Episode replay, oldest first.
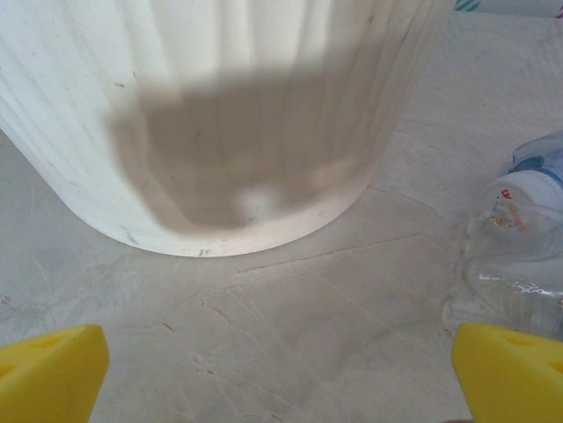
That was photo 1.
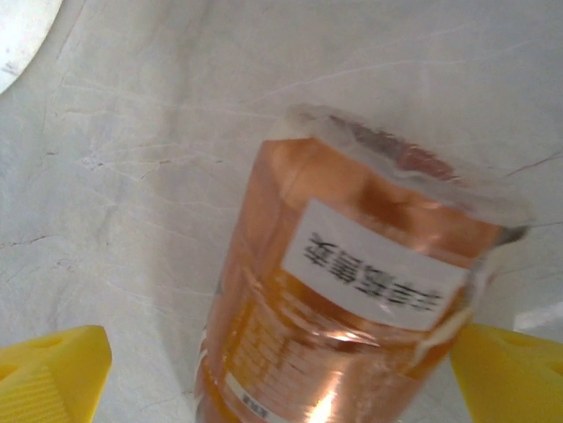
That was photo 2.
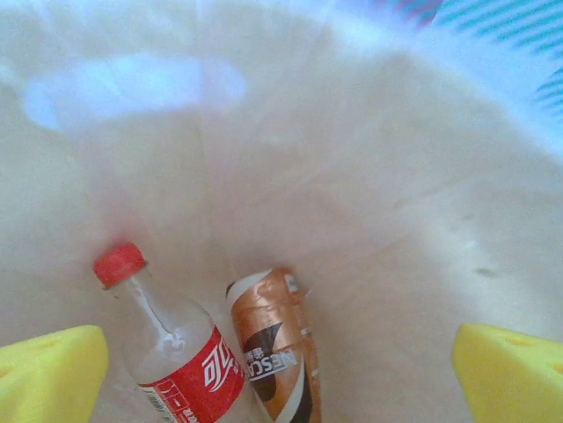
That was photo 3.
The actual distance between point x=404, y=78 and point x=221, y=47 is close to 0.068 metres.
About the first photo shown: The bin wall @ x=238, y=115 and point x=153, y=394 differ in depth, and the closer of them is the bin wall @ x=238, y=115.
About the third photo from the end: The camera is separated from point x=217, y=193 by 0.128 metres.
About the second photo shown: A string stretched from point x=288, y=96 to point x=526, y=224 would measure 0.082 metres.
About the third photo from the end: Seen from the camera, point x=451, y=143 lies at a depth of 0.234 metres.
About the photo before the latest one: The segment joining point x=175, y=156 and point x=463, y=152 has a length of 0.099 metres.
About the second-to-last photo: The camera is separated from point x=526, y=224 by 0.100 metres.
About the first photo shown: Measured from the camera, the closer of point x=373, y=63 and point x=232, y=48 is point x=232, y=48.
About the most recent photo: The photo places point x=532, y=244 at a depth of 0.117 metres.
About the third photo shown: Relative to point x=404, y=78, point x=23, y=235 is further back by 0.044 metres.
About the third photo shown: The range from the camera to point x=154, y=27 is 0.121 metres.
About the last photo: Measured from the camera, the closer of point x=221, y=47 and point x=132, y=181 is point x=221, y=47.
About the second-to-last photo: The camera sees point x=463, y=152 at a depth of 0.102 metres.
